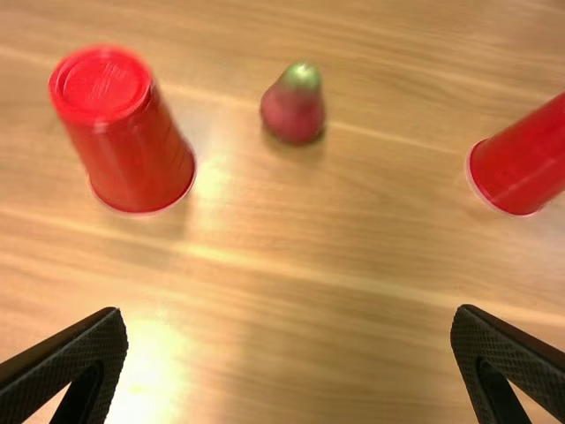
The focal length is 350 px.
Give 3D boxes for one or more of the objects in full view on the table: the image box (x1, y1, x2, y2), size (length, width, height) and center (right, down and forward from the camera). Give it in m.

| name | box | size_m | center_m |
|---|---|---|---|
| red plastic cup | [49, 46, 196, 213] | [0.076, 0.072, 0.112] | [-0.116, -0.049, 0.264] |
| red green toy fruit | [260, 62, 325, 145] | [0.057, 0.037, 0.079] | [0.011, -0.091, 0.315] |

